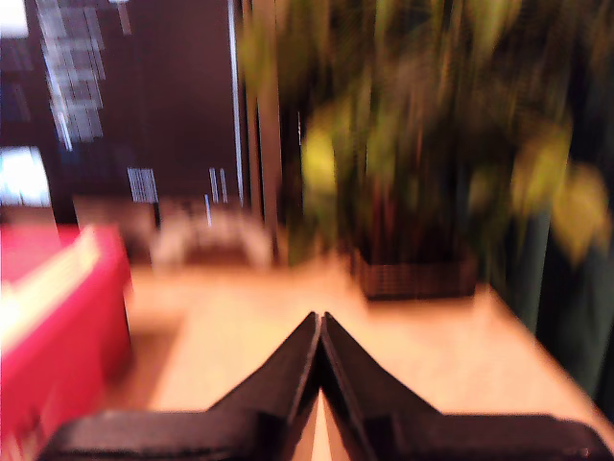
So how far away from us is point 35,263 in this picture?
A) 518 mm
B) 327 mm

B

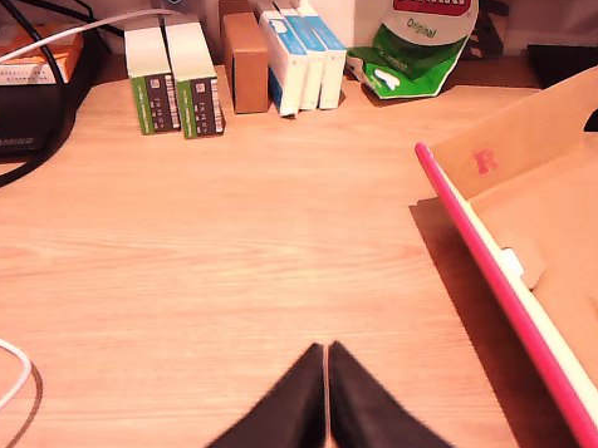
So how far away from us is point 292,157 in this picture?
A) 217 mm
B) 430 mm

B

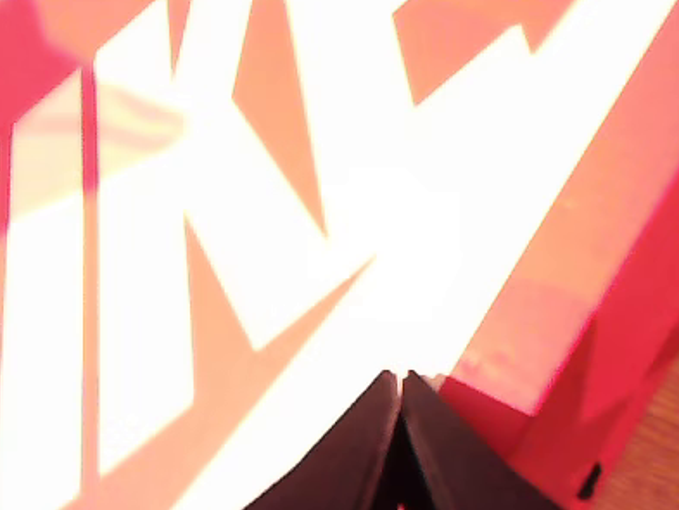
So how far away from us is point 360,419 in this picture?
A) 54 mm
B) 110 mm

B

